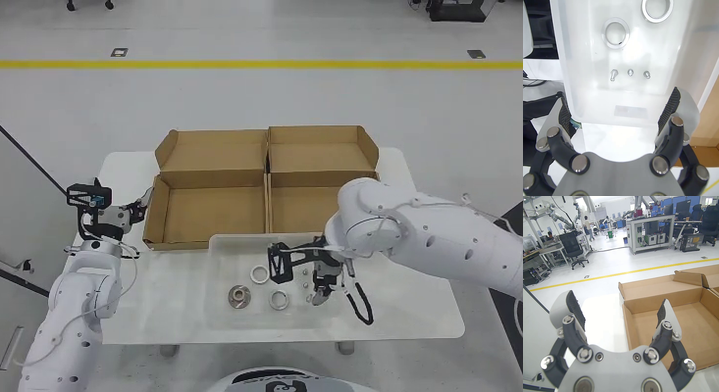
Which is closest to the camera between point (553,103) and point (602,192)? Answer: point (602,192)
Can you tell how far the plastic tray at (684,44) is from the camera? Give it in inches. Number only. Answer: 7.3
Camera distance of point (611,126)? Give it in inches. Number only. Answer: 12.5
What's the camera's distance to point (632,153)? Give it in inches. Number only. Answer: 15.0
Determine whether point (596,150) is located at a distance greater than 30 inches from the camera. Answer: No.
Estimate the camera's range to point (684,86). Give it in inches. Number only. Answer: 7.4
